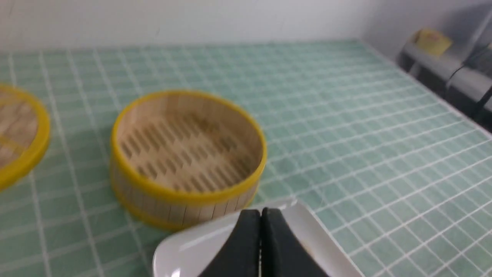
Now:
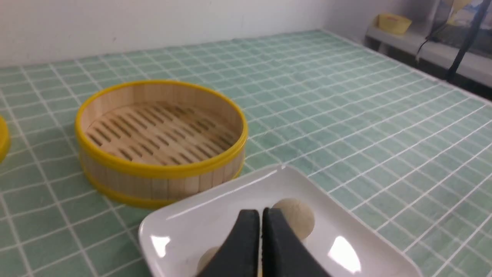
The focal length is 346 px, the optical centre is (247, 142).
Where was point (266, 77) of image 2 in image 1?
[293, 93]
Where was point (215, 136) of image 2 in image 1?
[235, 158]
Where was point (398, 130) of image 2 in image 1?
[410, 170]
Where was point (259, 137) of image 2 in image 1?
[276, 161]
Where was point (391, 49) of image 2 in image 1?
[423, 70]
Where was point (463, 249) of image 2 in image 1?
out of view
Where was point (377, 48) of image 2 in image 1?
[409, 68]
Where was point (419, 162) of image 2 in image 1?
[424, 208]
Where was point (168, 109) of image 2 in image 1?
[195, 123]
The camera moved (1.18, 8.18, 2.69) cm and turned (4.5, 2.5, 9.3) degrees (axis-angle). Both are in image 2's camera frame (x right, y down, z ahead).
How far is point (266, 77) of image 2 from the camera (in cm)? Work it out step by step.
Same point in image 1: (293, 93)
Lens distortion: small
Corrected for the turn = (293, 93) rotated by (-4.5, -2.5, -9.3) degrees = (271, 115)
Parallax in y = 115 − 77 = 38 px
Pixels from centre = 115 − 142 = -27 px
Depth = (focal length × move down − pixels from centre × move ahead) ÷ parallax = (346 × 8.18 − (-27) × 2.69) ÷ 38 = (2830.28 − (-72.63)) ÷ 38 = 2902.91 ÷ 38 = 76.4 cm
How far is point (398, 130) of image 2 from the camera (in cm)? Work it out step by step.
Same point in image 1: (410, 170)
Lens distortion: small
Corrected for the turn = (410, 170) rotated by (-4.5, -2.5, -9.3) degrees = (397, 171)
Parallax in y = 171 − 130 = 41 px
Pixels from centre = 171 − 142 = 29 px
Depth = (focal length × move down − pixels from centre × move ahead) ÷ parallax = (346 × 8.18 − 29 × 2.69) ÷ 41 = (2830.28 − 78.01) ÷ 41 = 2752.27 ÷ 41 = 67.1 cm
